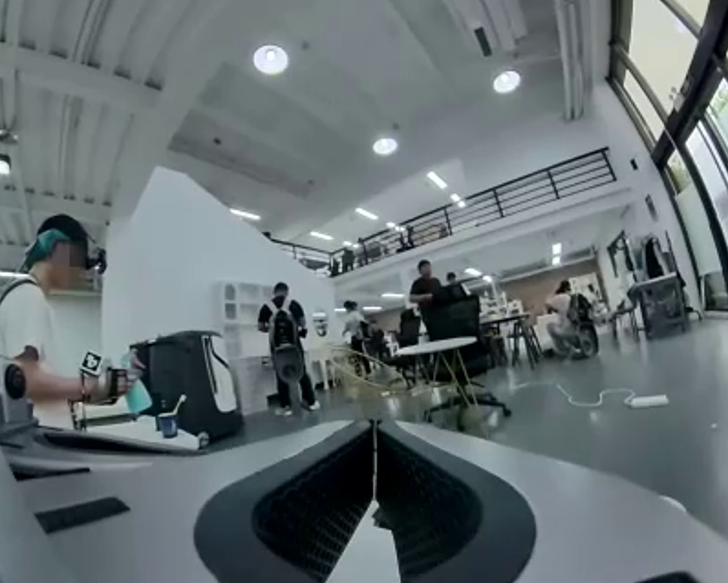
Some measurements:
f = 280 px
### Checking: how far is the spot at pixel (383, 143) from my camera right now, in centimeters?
Roughly 544.2 centimeters.

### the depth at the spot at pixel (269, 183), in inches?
Around 288.8 inches.

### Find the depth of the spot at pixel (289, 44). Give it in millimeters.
Roughly 3641 millimeters.

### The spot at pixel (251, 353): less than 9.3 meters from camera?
Yes

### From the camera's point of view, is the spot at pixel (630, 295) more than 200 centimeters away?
Yes

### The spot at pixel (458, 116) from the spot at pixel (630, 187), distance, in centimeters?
Best guess: 396.0 centimeters.

